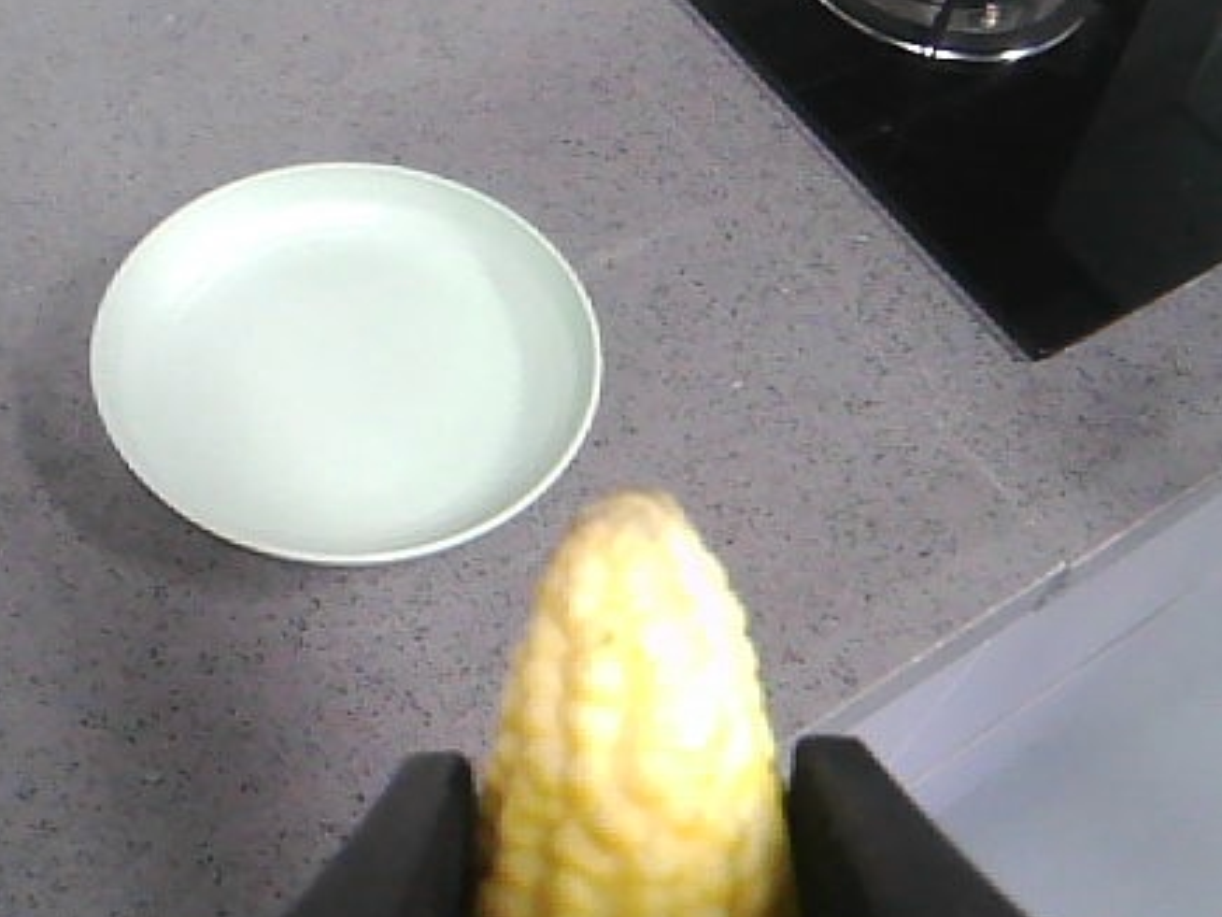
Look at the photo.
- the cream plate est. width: 19 centimetres
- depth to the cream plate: 57 centimetres
